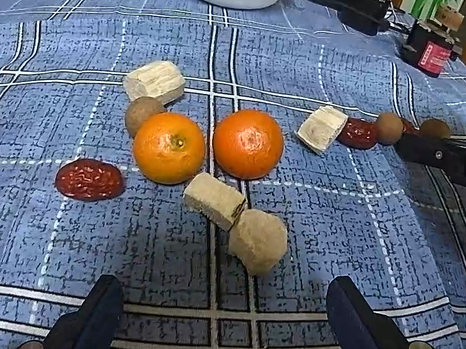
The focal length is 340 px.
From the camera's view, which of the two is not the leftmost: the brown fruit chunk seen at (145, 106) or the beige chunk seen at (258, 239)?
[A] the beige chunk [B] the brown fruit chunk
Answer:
A
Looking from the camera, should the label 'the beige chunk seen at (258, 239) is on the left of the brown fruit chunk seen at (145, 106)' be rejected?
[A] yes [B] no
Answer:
A
